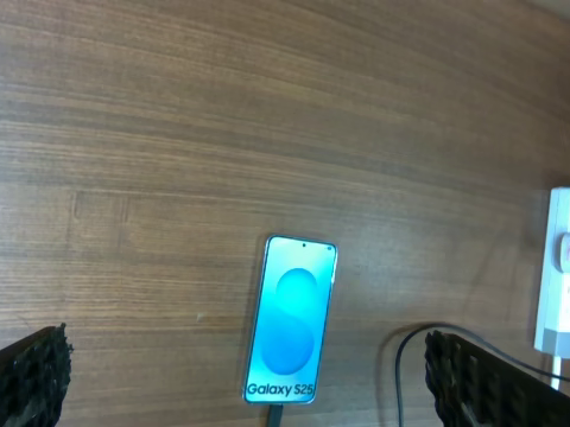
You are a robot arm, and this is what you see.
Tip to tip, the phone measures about 14.5 cm.
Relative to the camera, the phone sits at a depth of 34.2 cm.
